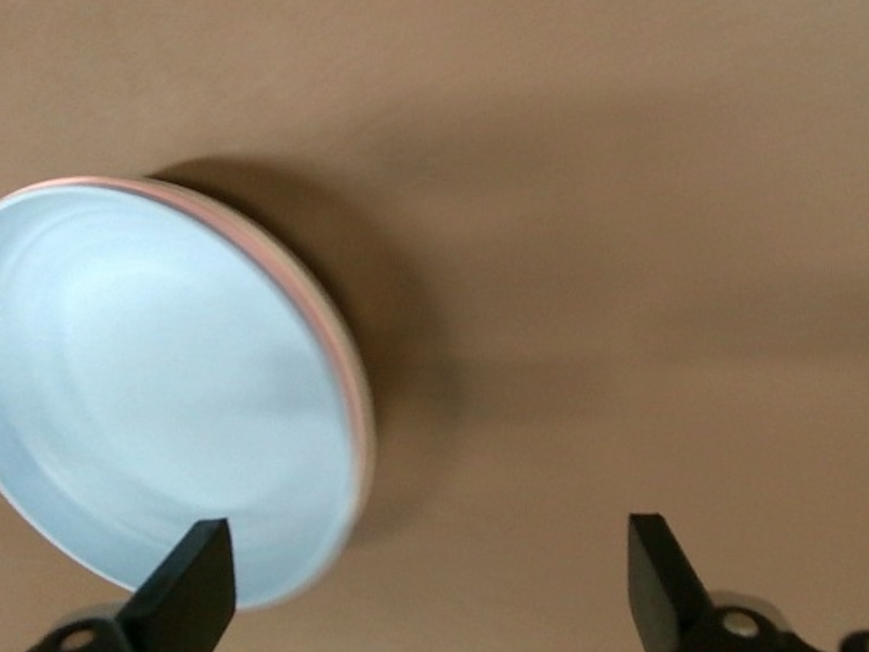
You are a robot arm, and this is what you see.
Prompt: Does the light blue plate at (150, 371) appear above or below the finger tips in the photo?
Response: above

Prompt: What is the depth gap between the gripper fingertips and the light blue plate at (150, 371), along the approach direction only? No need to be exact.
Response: approximately 14 centimetres

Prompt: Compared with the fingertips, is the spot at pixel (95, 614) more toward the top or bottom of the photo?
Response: bottom

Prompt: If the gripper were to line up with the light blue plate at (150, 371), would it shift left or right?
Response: left

